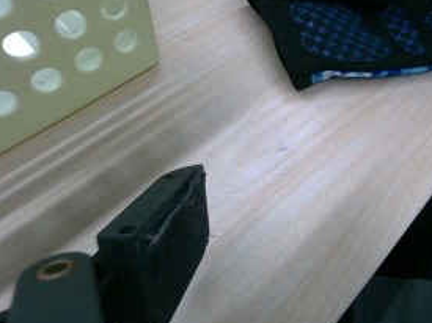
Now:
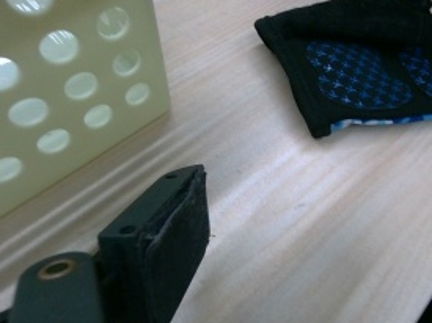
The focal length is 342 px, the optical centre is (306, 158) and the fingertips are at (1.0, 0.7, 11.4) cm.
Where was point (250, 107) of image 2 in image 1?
[235, 62]
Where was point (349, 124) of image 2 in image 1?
[330, 76]
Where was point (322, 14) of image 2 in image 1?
out of view
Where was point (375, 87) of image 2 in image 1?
[355, 42]
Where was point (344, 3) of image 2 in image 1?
out of view
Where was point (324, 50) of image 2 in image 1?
[306, 9]
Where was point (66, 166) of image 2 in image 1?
[61, 108]
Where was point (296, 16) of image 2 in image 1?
out of view
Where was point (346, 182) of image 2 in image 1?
[327, 129]
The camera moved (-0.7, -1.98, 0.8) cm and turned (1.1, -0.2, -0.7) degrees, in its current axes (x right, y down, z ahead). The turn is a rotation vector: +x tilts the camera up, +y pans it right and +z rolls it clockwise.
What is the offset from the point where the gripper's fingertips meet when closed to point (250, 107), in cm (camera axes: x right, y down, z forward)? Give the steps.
In image 1: (235, 62)
Lens distortion: small
With the camera's turn undone = (235, 62) rotated by (-1.1, 0.2, 0.7) degrees = (238, 68)
Parallax in y = 68 − 107 = -39 px
Pixels from centre = 68 − 158 = -90 px
Depth = (focal length × move down − pixels from centre × move ahead) / parallax = (342 × (-1.98) − (-90) × 0.8) / (-39) = (-677.16 − (-72)) / (-39) = -605.16 / (-39) = 15.5 cm
Right of the camera = (x − centre x) × depth / focal length = (250 − 306) × 15.5 / 342 = -2.5 cm
Down from the camera = (y − centre y) × depth / focal length = (107 − 158) × 15.5 / 342 = -2.3 cm
Offset = (right, down, depth) − fingertips = (-2.5, -2.3, 15.5) − (1.0, 0.7, 11.4) = (-3.5, -3.0, 4.1) cm
Between the fingers? no
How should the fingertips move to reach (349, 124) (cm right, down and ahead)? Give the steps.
In image 1: (330, 76)
Lens distortion: small
With the camera's turn undone = (330, 76) rotated by (-1.1, 0.2, 0.7) degrees = (332, 83)
Parallax in y = 83 − 124 = -41 px
Pixels from centre = 83 − 158 = -75 px
Depth = (focal length × move down − pixels from centre × move ahead) / parallax = (342 × (-1.98) − (-75) × 0.8) / (-41) = (-677.16 − (-60)) / (-41) = -617.16 / (-41) = 15.1 cm
Right of the camera = (x − centre x) × depth / focal length = (349 − 306) × 15.1 / 342 = 1.9 cm
Down from the camera = (y − centre y) × depth / focal length = (124 − 158) × 15.1 / 342 = -1.5 cm
Offset = (right, down, depth) − fingertips = (1.9, -1.5, 15.1) − (1.0, 0.7, 11.4) = (0.9, -2.2, 3.7) cm
Between the fingers? no
